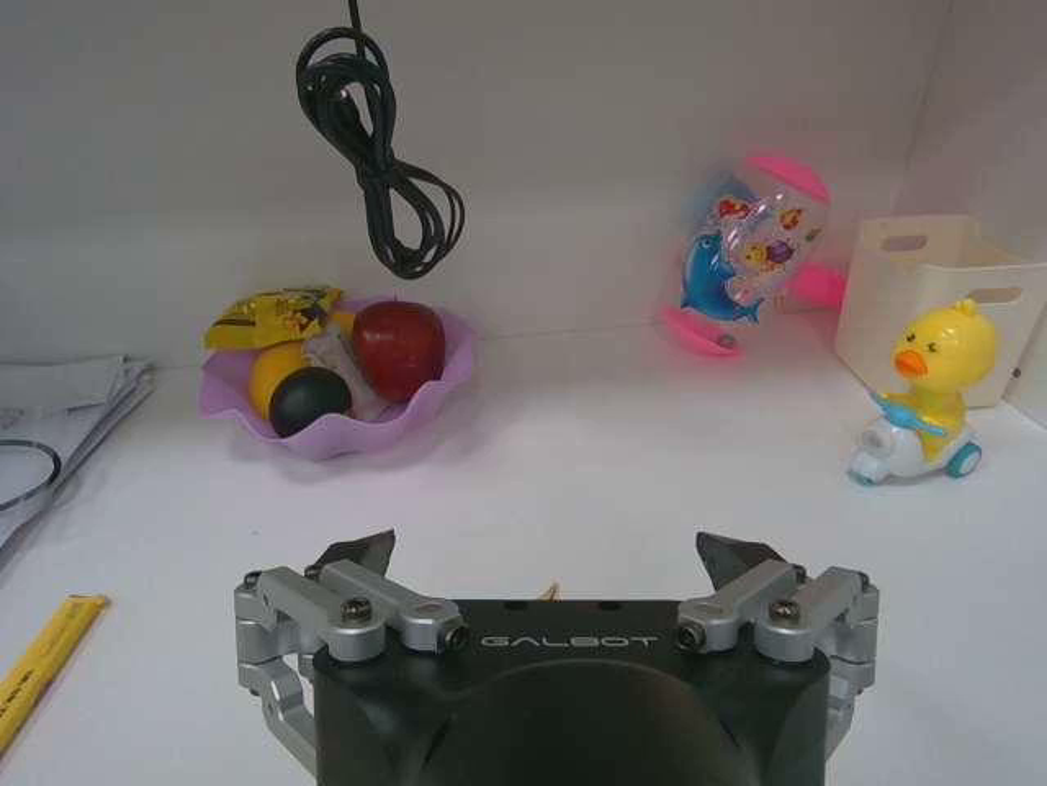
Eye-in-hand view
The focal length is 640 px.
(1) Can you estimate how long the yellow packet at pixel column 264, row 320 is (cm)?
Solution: 9.1 cm
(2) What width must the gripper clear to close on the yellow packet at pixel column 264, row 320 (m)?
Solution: 0.044 m
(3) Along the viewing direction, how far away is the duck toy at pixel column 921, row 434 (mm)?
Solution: 409 mm
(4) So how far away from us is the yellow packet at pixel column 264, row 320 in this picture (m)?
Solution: 0.518 m
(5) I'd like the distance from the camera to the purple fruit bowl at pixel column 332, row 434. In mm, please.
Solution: 447 mm
